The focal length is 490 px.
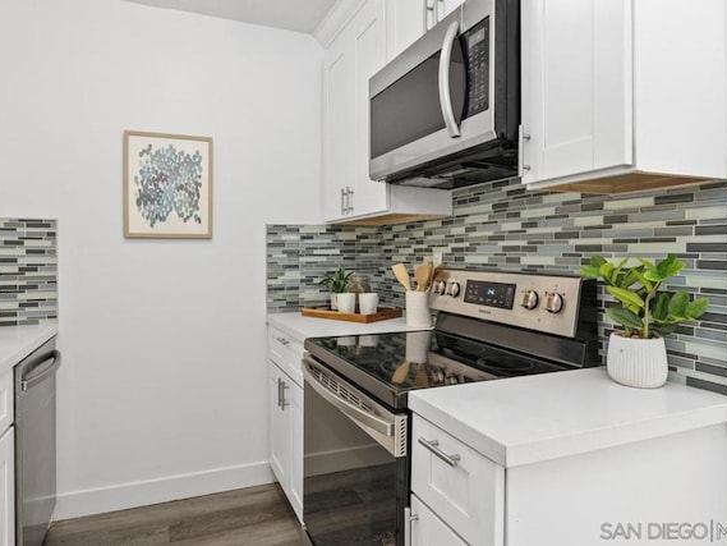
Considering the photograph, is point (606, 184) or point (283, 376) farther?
point (283, 376)

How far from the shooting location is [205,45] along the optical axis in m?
2.44

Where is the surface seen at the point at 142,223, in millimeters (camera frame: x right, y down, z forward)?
(-1058, -238, 2322)

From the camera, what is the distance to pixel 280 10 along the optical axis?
2.40 meters

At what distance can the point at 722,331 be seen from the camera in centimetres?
111

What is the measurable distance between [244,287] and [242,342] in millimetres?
286

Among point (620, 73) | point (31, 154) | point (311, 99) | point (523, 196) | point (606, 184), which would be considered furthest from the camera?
point (311, 99)

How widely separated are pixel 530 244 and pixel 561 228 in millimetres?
142

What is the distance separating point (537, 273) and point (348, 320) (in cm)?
99

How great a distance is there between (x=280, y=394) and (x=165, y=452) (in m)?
0.69

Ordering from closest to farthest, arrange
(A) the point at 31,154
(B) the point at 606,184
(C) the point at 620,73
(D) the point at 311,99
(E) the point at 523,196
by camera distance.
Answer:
(C) the point at 620,73 < (B) the point at 606,184 < (E) the point at 523,196 < (A) the point at 31,154 < (D) the point at 311,99

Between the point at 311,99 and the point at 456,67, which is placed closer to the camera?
the point at 456,67

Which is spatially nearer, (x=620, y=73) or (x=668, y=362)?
(x=620, y=73)

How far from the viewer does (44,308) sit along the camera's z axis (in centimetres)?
218

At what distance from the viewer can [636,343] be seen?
3.75 ft

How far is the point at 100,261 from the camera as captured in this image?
7.42 ft

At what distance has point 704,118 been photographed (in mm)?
1059

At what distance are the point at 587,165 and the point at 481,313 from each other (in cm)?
77

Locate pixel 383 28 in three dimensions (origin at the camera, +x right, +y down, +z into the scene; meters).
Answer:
(0.08, -0.95, 1.91)

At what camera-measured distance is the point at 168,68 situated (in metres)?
2.37

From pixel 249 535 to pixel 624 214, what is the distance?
6.26ft

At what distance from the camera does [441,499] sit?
3.28ft

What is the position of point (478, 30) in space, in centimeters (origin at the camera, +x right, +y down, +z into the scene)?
(30, -64, 129)
